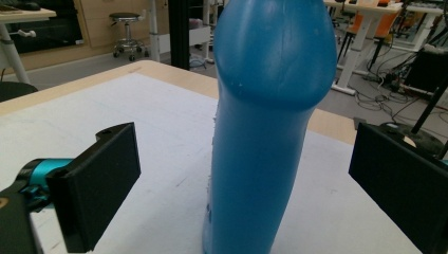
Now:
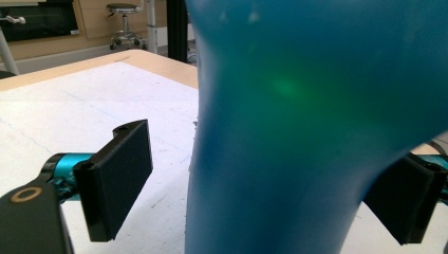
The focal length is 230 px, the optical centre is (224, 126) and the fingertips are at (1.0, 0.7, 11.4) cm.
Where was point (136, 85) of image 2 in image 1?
[152, 93]
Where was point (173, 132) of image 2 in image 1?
[187, 131]
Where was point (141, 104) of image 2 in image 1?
[158, 108]
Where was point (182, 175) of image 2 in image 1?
[197, 163]
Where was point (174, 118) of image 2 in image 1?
[188, 119]
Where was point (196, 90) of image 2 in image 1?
[202, 96]
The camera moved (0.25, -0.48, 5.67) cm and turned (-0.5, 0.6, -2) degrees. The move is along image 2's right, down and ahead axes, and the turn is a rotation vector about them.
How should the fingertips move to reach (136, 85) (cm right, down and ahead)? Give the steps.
Match in image 1: (152, 93)
Lens distortion: small
Without the rotation = (152, 93) rotated by (0.5, -0.6, 2) degrees = (150, 88)
Parallax in x = 150 − 136 = 14 px
Pixels from centre = 150 − 224 = -74 px
Depth = (focal length × move right − pixels from centre × move ahead) ÷ parallax = (230 × 0.25 − (-74) × 5.67) ÷ 14 = (57.5 − (-419.58)) ÷ 14 = 477.08 ÷ 14 = 34.1 cm
Right of the camera = (x − centre x) × depth ÷ focal length = (136 − 224) × 34.1 ÷ 230 = -13.0 cm
Down from the camera = (y − centre y) × depth ÷ focal length = (85 − 126) × 34.1 ÷ 230 = -6.1 cm
Offset = (right, down, depth) − fingertips = (-13.0, -6.1, 34.1) − (1.0, 0.7, 11.4) = (-14.0, -6.8, 22.7) cm
If I closed now, would that point be between the fingertips? no
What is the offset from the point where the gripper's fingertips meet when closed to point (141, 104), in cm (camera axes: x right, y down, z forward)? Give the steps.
Match in image 1: (158, 108)
Lens distortion: small
Without the rotation = (158, 108) rotated by (0.5, -0.6, 2) degrees = (156, 104)
Parallax in x = 156 − 141 = 15 px
Pixels from centre = 156 − 224 = -68 px
Depth = (focal length × move right − pixels from centre × move ahead) ÷ parallax = (230 × 0.25 − (-68) × 5.67) ÷ 15 = (57.5 − (-385.56)) ÷ 15 = 443.06 ÷ 15 = 29.5 cm
Right of the camera = (x − centre x) × depth ÷ focal length = (141 − 224) × 29.5 ÷ 230 = -10.6 cm
Down from the camera = (y − centre y) × depth ÷ focal length = (104 − 126) × 29.5 ÷ 230 = -2.8 cm
Offset = (right, down, depth) − fingertips = (-10.6, -2.8, 29.5) − (1.0, 0.7, 11.4) = (-11.6, -3.5, 18.1) cm
If I closed now, would that point be between the fingertips? no
